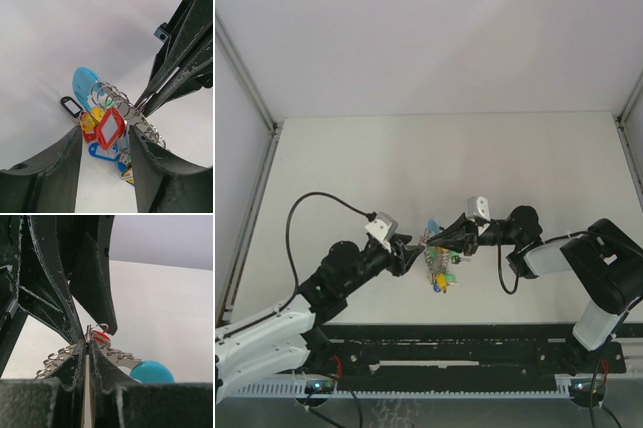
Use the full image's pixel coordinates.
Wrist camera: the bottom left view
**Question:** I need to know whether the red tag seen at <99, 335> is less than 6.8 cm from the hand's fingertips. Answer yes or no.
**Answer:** Yes

